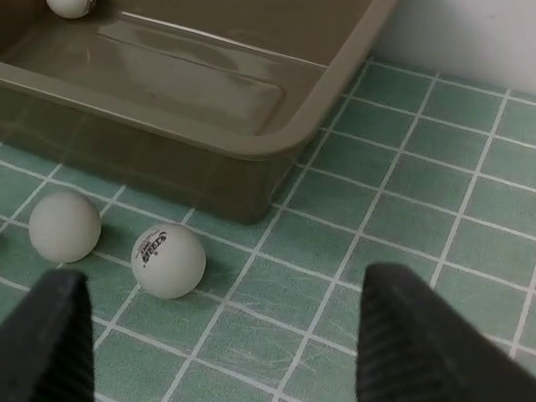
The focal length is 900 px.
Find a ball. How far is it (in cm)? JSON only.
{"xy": [66, 219], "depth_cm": 50.2}
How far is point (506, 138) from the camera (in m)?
0.596
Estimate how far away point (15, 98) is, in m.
0.542
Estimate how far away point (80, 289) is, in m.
0.108
